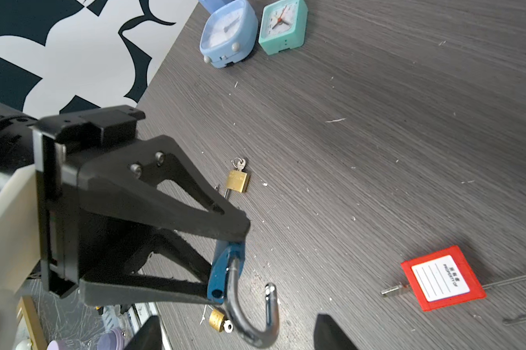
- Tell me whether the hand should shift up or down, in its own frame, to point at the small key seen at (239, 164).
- down
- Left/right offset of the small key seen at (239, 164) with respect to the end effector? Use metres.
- right 0.002 m
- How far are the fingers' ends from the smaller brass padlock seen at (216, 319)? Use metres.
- about 0.278 m
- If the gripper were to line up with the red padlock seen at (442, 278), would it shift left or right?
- right
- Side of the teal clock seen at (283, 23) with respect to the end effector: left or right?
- right
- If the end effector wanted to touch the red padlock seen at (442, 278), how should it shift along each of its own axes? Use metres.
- right 0.167 m, down 0.078 m and forward 0.095 m
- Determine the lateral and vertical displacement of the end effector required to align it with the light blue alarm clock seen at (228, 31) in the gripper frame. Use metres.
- left 0.014 m and up 0.094 m
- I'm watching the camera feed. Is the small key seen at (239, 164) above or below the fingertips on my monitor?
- above
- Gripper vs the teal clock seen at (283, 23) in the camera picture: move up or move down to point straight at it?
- up
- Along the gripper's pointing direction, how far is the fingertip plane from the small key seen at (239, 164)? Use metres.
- about 0.295 m
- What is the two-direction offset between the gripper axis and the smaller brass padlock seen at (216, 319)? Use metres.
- left 0.028 m and down 0.220 m
